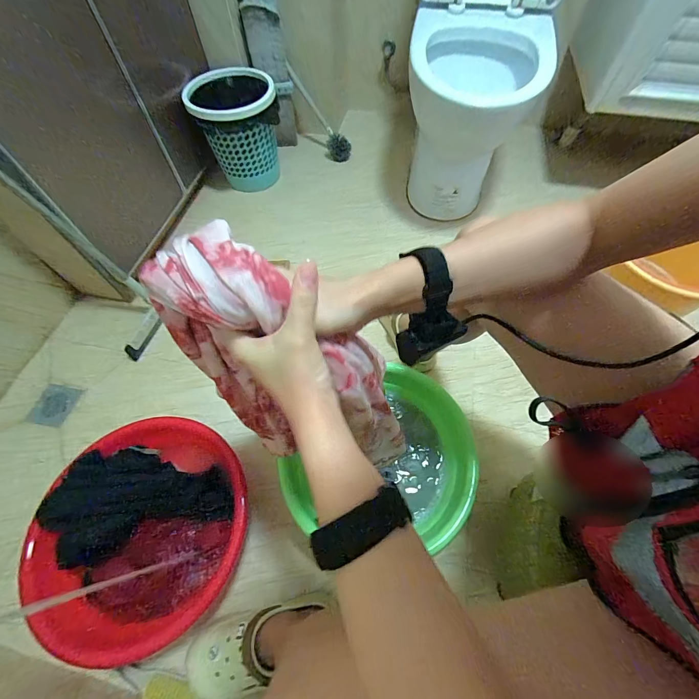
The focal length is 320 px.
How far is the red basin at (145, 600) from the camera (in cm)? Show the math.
Endpoints: (131, 423), (131, 665)
Physical size: about 43.7 cm
Size in the image = 665 - 423 = 242 px
Depth = focal length * physical size / size in the image = 320 * 43.7 / 242 = 57.8 cm
